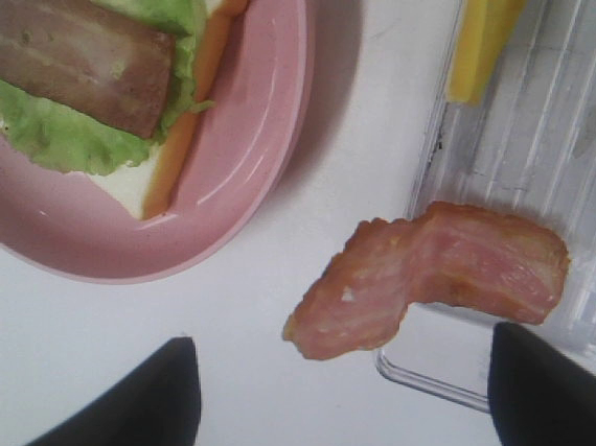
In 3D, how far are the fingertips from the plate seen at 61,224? 7.3 inches
